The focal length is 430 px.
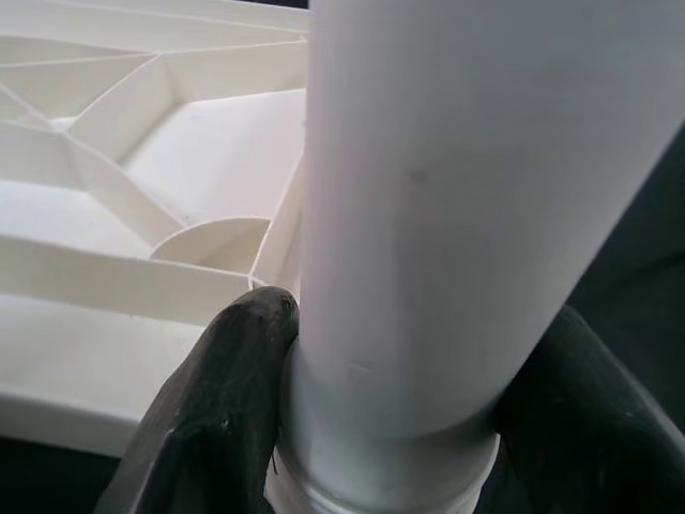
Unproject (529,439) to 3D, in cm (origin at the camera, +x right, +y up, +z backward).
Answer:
(2.7, -2.8, -6.3)

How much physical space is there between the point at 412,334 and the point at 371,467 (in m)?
0.03

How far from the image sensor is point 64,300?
0.540 ft

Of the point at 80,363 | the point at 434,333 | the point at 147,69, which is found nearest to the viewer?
the point at 434,333

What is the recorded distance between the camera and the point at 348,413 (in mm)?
63

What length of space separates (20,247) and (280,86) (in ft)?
0.63

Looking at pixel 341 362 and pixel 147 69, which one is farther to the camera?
pixel 147 69

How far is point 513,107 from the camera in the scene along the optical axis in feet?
0.14

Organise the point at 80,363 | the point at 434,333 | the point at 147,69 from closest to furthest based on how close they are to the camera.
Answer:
1. the point at 434,333
2. the point at 80,363
3. the point at 147,69

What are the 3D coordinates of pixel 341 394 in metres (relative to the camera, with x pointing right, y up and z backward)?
(0.000, -0.021, -0.062)

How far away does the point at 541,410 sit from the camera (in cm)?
6.1

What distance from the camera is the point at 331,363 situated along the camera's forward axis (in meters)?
0.06

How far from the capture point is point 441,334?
53mm

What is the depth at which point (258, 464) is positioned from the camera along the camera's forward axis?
62 mm

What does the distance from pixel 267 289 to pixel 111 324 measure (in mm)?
109

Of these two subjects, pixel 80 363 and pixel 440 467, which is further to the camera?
pixel 80 363

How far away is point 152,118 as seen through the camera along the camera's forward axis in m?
0.26

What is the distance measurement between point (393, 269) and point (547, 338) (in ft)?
0.10

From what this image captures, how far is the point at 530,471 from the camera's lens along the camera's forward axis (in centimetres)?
6.2

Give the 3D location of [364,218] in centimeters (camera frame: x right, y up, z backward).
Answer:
(0.2, 0.4, -5.0)

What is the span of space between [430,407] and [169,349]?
12.1cm

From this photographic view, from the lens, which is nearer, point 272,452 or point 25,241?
point 272,452

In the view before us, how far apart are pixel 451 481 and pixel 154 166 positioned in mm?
216
